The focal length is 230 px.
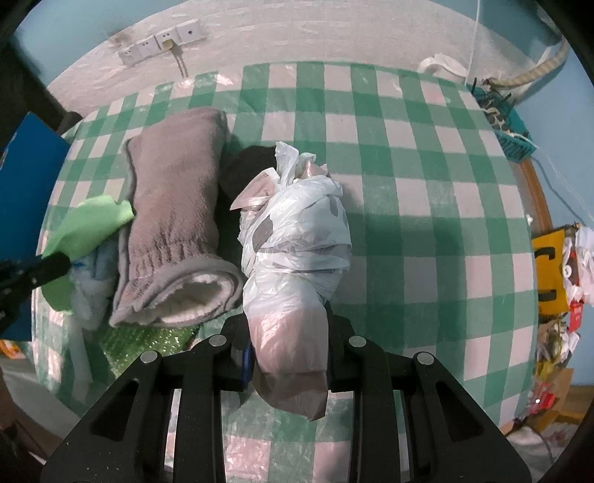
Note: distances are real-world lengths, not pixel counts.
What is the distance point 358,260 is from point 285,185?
0.089m

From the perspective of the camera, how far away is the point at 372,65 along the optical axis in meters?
0.194

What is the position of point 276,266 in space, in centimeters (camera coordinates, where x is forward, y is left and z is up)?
(8.7, 0.4, -1.0)

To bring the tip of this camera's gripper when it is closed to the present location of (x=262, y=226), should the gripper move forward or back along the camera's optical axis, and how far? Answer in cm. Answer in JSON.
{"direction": "back", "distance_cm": 3.4}

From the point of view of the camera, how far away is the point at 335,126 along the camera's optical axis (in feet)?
0.638

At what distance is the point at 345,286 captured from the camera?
15.8 centimetres

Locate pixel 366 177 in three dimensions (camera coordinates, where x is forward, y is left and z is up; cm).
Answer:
(18.0, -6.7, 5.3)

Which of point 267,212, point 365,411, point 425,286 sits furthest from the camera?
point 425,286

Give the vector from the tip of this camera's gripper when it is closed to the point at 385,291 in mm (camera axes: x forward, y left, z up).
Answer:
(24, -70, 0)

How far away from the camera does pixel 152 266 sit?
0.106 metres

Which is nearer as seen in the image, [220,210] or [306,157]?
[306,157]

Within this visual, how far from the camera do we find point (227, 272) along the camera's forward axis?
0.369ft

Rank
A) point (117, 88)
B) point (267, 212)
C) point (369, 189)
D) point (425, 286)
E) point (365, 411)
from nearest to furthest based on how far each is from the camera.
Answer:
point (365, 411)
point (267, 212)
point (425, 286)
point (369, 189)
point (117, 88)

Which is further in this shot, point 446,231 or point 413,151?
point 413,151

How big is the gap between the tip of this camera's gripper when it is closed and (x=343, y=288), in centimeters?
4.8

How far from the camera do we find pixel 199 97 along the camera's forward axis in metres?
0.208

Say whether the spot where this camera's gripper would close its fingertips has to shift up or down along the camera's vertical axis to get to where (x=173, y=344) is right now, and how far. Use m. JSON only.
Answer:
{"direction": "down", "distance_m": 0.039}

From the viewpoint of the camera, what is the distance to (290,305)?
7.8cm

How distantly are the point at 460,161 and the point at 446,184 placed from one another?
0.129 feet

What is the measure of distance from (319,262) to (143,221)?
100 mm

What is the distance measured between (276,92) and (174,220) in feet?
0.580

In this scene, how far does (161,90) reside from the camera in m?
0.210

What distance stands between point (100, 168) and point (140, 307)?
225 mm

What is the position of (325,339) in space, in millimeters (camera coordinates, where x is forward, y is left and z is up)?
(77, -14, -35)

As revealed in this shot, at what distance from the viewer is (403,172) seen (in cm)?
17.7

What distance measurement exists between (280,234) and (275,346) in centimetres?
4.1

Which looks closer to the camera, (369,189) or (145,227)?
(145,227)
